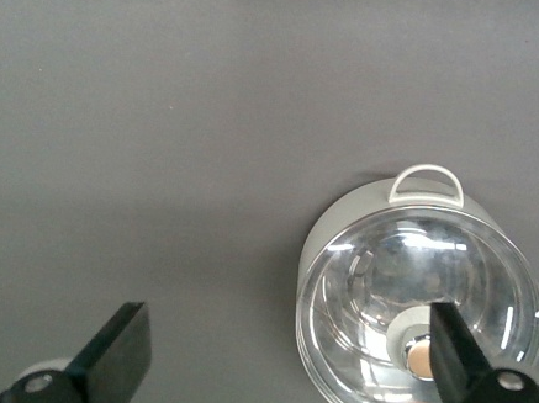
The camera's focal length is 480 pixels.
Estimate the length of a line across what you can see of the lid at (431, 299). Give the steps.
True span ≈ 23.2 cm
Edges: (309, 374), (516, 248)
Span in pixels = √((516 - 309)² + (374 - 248)²) = 242 px
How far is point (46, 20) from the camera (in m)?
0.560
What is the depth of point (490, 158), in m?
0.569
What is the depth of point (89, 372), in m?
0.115
